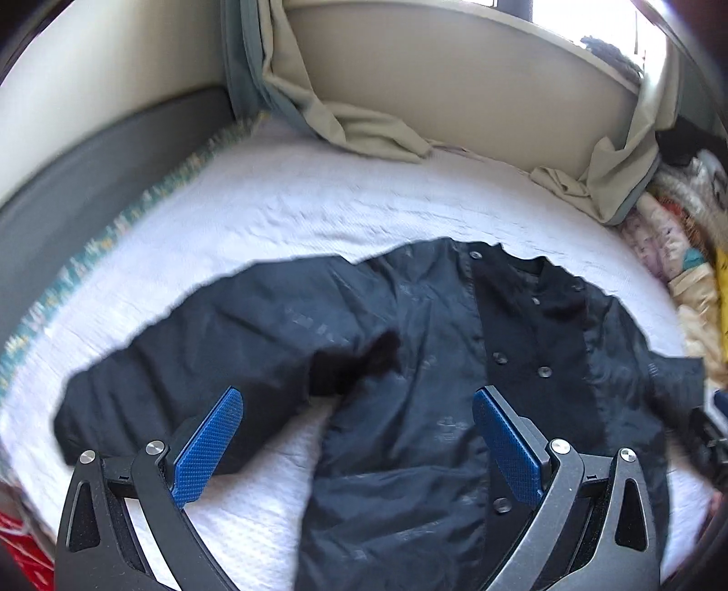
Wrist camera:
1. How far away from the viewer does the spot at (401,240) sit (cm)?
43.9
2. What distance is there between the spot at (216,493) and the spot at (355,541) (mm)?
129
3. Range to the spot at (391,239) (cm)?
44.0
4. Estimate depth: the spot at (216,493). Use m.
0.186
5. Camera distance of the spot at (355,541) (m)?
0.148
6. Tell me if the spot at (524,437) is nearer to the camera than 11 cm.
Yes
